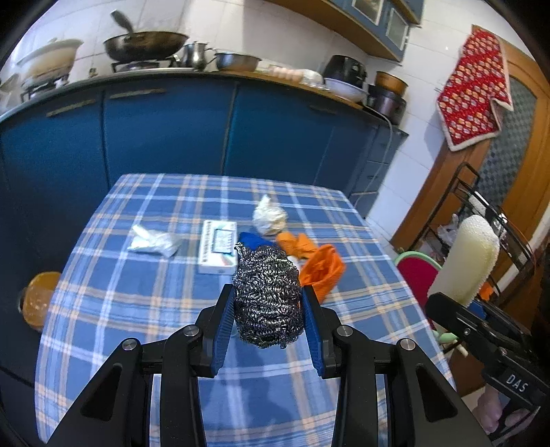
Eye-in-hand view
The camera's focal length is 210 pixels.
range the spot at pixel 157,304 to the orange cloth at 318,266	194 mm.
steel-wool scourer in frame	Yes.
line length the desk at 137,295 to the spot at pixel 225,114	560 mm.
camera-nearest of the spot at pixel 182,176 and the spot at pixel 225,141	The spot at pixel 182,176.
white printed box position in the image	218,245
